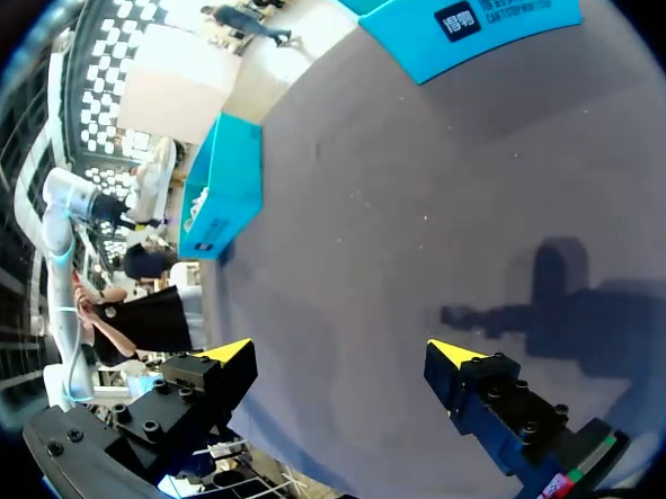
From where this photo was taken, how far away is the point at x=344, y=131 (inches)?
The point at x=344, y=131 sits about 14.6 inches away.
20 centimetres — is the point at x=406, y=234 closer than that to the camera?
No.
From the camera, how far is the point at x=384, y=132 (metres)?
I'd estimate 0.310 metres.
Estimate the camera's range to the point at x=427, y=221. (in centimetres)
It's about 25.6 centimetres away.
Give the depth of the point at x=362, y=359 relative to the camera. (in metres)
Approximately 0.299 metres.
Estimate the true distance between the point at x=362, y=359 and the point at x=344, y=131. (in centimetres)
Roughly 36.3 centimetres.
